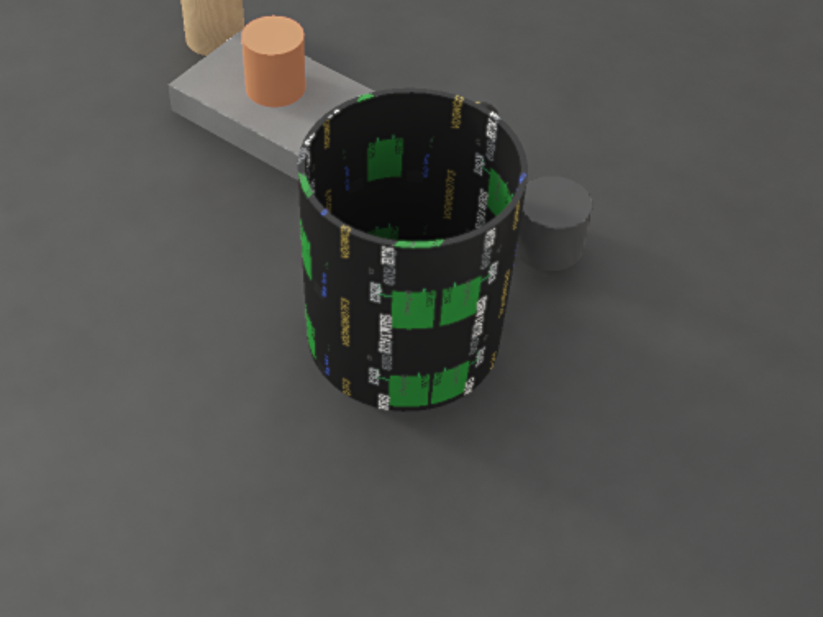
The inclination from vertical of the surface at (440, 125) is 0 deg.
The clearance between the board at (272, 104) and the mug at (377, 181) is 0.05 m.
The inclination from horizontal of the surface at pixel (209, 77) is 0 deg.
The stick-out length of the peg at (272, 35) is 0.03 m.
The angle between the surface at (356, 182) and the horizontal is 89 deg.
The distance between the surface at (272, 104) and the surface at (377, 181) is 0.11 m.
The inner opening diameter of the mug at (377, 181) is 0.08 m.
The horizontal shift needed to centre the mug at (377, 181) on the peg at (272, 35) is 0.15 m.
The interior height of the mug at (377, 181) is 0.10 m.
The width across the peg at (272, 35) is 0.03 m.
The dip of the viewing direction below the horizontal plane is 50 deg.
